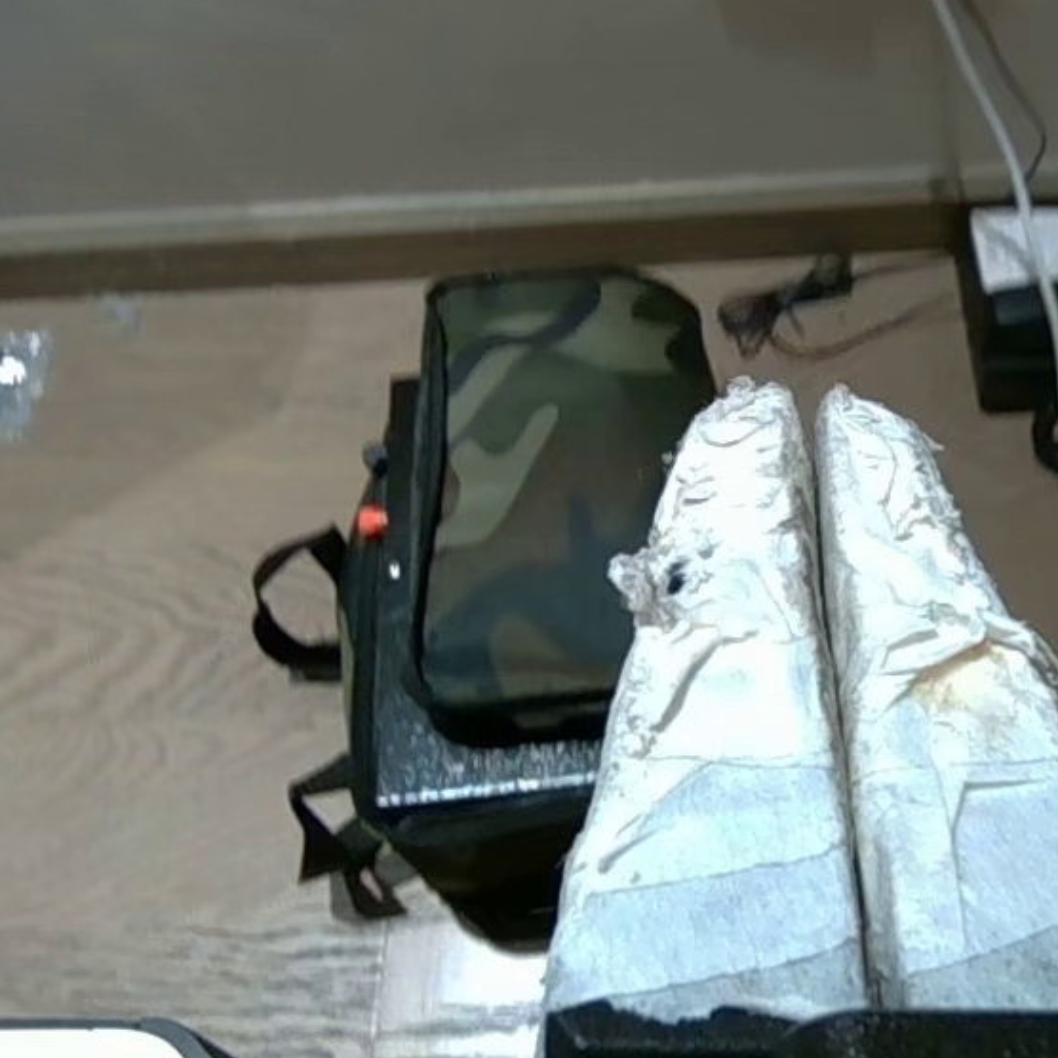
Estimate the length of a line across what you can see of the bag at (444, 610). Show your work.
Real size ~ 39.9 cm
Endpoints: (354, 907), (548, 274)
Size in the image = sqrt((548 - 354)**2 + (907 - 274)**2) = 662 px
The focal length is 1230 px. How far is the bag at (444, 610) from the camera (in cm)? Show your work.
Distance from the camera = focal length * real size / size in the image = 1230 * 39.9 / 662 = 74.1 cm
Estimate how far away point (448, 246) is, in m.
0.957
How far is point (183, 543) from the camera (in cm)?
86.4
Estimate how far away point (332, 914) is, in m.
0.720
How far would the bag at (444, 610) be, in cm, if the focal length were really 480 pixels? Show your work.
Distance from the camera = focal length * real size / size in the image = 480 * 39.9 / 662 = 28.9 cm
